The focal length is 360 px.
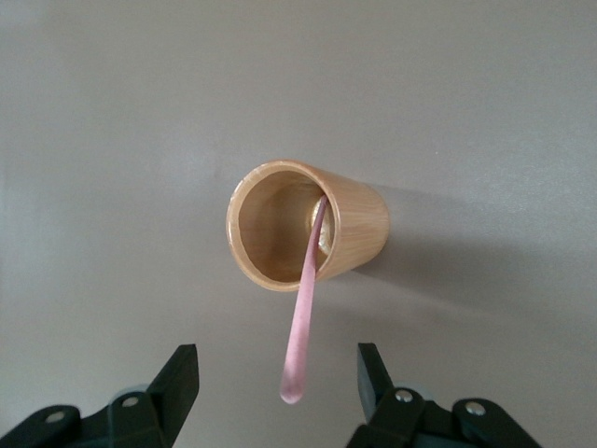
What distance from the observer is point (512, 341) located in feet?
0.92

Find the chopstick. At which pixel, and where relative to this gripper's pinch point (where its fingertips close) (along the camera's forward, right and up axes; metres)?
(303, 322), offset (0.013, 0.012, 0.012)

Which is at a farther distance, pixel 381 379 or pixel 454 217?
pixel 454 217

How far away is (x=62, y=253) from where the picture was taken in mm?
540

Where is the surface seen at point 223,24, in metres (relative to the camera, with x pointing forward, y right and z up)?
(0.400, -0.087, 0.224)

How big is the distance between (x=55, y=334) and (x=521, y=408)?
24.13 inches

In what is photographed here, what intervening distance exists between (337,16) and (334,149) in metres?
0.13

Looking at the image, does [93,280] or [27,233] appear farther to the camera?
[27,233]

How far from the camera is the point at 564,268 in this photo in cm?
26.3

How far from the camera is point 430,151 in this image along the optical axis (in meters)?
0.30

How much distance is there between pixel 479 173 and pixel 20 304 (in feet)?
2.30

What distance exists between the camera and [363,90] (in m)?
0.33

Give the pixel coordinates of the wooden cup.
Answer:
(309, 224)

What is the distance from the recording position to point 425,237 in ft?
1.01

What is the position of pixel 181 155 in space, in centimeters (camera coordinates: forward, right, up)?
(43.0, -14.2, 8.4)

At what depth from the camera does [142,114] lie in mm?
459

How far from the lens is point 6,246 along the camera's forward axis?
608mm

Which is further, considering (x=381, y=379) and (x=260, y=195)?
(x=260, y=195)

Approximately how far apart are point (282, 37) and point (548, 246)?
12.11 inches
